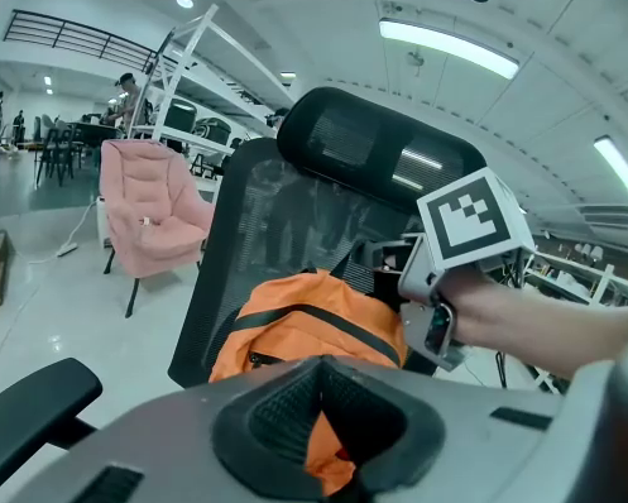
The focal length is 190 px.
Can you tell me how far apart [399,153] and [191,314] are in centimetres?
44.4

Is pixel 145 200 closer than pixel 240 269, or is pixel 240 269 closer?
pixel 240 269

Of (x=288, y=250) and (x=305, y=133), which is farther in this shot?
(x=288, y=250)

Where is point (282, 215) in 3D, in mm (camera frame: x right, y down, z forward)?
(-56, -64, 334)

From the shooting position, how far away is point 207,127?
1427mm

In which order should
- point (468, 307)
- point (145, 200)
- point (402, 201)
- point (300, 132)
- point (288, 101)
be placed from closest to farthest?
point (468, 307) < point (300, 132) < point (402, 201) < point (145, 200) < point (288, 101)

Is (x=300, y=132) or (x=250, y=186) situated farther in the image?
(x=250, y=186)

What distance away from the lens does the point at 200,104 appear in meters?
1.549

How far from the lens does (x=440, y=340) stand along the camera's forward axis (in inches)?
5.55

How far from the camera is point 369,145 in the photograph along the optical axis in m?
0.296

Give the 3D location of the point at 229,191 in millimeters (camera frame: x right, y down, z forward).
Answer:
(-148, -107, 315)

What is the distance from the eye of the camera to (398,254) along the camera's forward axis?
19.2 cm

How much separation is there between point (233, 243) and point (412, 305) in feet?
0.951

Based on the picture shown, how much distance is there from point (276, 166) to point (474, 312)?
1.152 ft

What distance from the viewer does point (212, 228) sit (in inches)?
12.01

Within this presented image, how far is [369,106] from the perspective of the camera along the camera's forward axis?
0.291m

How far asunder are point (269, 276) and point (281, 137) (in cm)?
23.1

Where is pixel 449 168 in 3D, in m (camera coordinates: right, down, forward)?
(0.224, -0.142, 0.269)

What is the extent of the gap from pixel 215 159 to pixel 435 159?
14.008 ft

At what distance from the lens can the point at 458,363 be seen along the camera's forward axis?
5.06 inches

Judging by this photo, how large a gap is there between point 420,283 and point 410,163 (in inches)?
9.58

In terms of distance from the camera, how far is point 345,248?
33.2 cm

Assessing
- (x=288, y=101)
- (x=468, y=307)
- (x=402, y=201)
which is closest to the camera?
(x=468, y=307)
